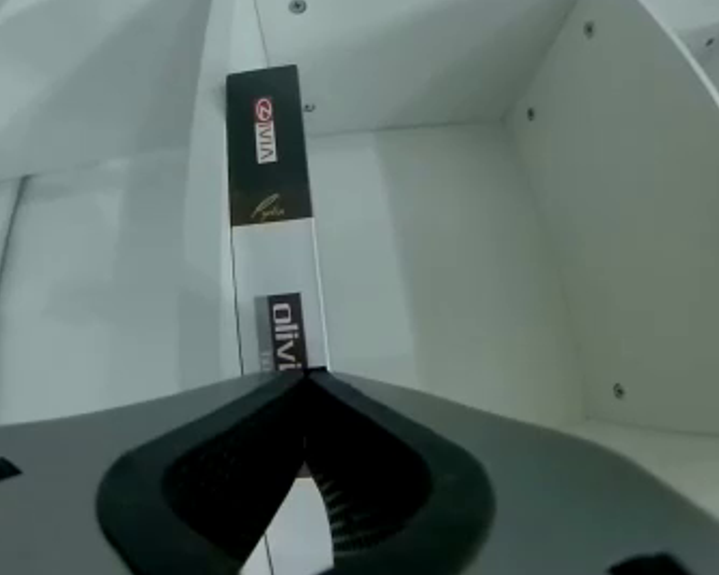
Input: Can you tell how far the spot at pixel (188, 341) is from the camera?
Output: 11.0cm
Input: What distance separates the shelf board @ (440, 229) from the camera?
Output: 36.2cm
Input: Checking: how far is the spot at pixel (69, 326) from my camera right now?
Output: 31.1cm
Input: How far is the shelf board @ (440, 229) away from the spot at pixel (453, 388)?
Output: 16.8cm
